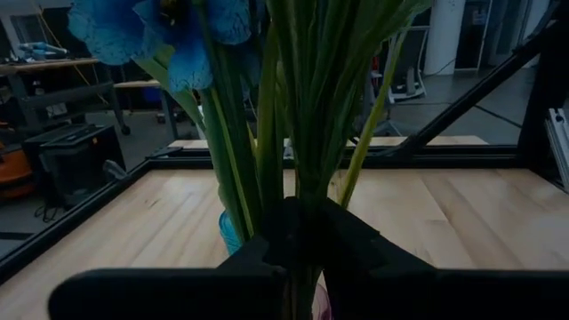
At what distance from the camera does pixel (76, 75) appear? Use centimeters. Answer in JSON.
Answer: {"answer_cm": 315.8}
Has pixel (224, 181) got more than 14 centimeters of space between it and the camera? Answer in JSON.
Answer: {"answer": false}
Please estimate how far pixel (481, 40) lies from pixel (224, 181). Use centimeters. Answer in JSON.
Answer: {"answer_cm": 554.0}
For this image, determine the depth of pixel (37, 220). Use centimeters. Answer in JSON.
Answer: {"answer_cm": 198.1}
